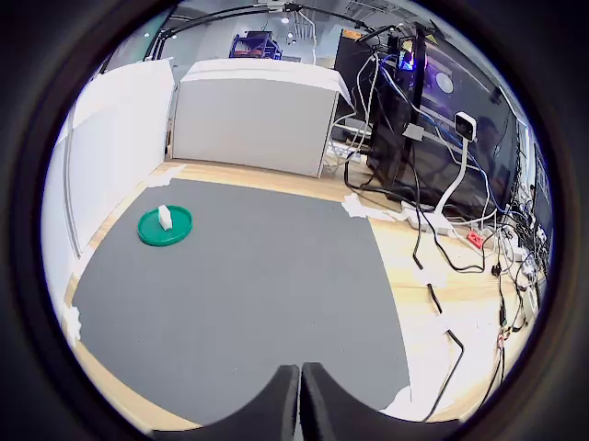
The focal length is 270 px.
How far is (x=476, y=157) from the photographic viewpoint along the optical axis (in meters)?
0.42

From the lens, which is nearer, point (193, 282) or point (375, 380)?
point (375, 380)

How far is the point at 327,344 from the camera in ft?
0.69

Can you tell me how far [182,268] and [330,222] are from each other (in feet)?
0.73

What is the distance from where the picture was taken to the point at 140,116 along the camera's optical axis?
12.56 inches

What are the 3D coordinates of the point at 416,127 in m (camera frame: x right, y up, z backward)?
(0.228, 0.193, -0.407)

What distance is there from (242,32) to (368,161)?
3.83 metres

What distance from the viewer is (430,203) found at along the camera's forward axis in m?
0.51

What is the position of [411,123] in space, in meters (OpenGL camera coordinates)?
(0.220, 0.201, -0.411)

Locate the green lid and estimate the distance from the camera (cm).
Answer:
[179,231], 30.3 cm

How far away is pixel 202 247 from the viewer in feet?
0.96

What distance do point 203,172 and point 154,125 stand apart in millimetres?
162

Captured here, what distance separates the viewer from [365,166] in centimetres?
65.3

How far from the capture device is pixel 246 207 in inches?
15.10

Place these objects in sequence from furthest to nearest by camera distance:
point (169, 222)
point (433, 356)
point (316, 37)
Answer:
point (316, 37), point (169, 222), point (433, 356)

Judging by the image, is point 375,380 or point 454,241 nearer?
point 375,380

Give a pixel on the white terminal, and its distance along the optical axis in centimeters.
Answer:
(165, 217), 29.3 centimeters

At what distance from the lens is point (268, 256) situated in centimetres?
30.2

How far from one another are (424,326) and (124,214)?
44.1 cm
